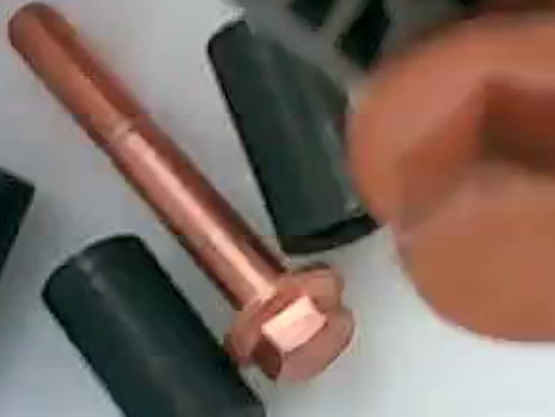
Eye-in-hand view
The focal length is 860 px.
Let me know whether the spot at column 192, row 10 is farther from the camera than 20 centimeters.
[A] No [B] Yes
Answer: B
What depth would a depth sensor at the camera report for the spot at column 374, row 319?
[A] 26.2 centimeters [B] 15.8 centimeters
Answer: A
How far is the spot at column 489, row 395 from where the picture was taken?
[A] 14.2 centimeters [B] 27.1 centimeters [C] 51.7 centimeters [D] 7.5 centimeters
Answer: B
